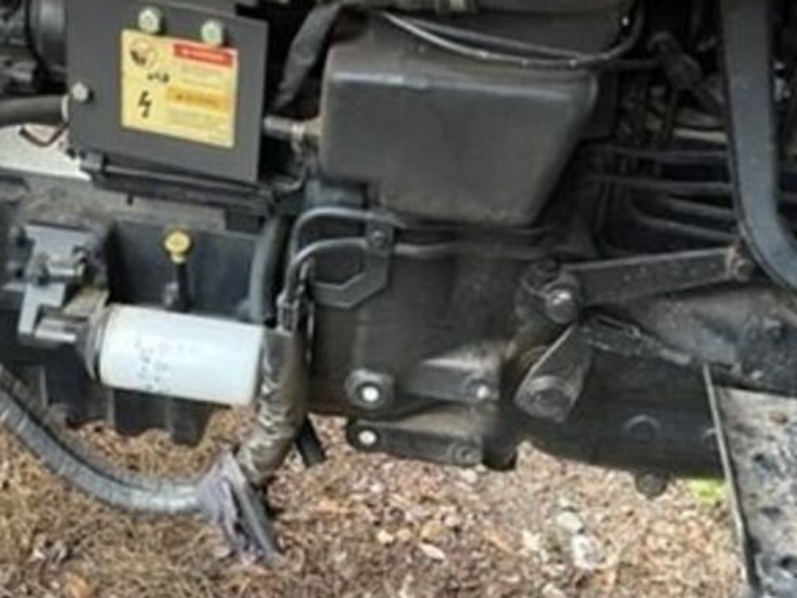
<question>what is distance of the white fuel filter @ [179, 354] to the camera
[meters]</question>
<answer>2.077 meters</answer>
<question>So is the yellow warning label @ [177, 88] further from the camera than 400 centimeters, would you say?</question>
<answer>No</answer>
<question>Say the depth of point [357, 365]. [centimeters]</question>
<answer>214.0 centimeters</answer>
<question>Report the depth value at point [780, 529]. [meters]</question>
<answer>1.821 meters</answer>
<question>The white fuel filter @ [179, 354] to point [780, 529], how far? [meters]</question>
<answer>0.579 meters</answer>
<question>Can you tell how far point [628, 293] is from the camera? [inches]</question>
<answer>79.7 inches</answer>
